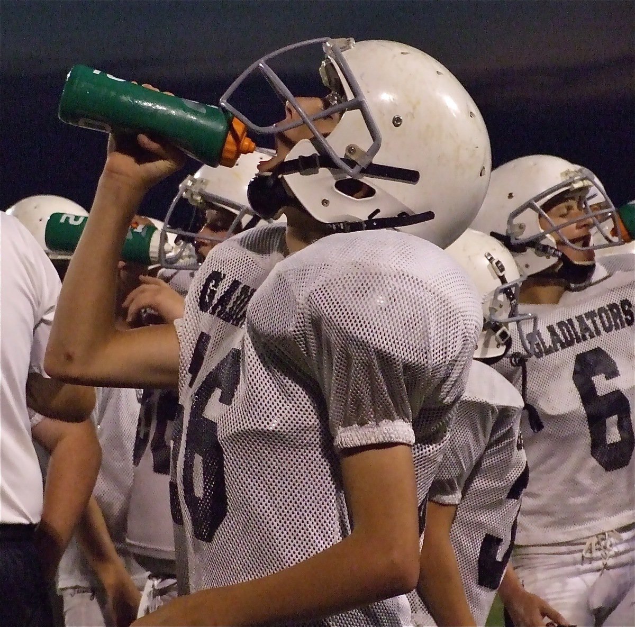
- Tell me the width of the white football helmet at (378, 142) in the real world. Use feet. Use a full sentence.
- The width across the white football helmet at (378, 142) works out to 0.7 feet.
- How far would I have to move to get from the white football helmet at (378, 142) to the white mesh jersey at (154, 462) in a straight line? Use feet. Use a full sentence.
- A string stretched from the white football helmet at (378, 142) to the white mesh jersey at (154, 462) would measure 3.2 feet.
- Determine the length of the white football helmet at (378, 142). Use feet. Use a full sentence.
- Physically, the white football helmet at (378, 142) is about 1.1 feet in length.
